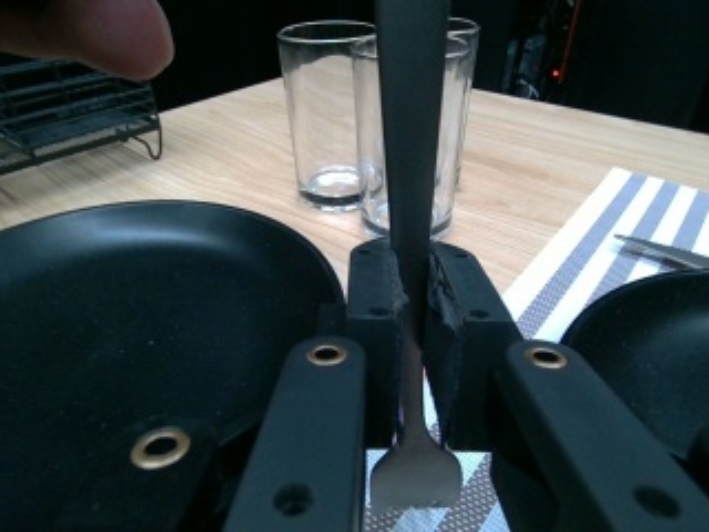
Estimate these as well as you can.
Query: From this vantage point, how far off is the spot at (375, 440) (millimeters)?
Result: 85 mm
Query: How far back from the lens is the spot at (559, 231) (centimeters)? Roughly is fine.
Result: 30 cm
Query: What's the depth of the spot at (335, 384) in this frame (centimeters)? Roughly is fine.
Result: 7 cm
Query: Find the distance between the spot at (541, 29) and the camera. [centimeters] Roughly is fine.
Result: 173 cm
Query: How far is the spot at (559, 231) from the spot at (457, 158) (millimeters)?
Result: 85 mm
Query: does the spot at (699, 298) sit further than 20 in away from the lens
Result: No
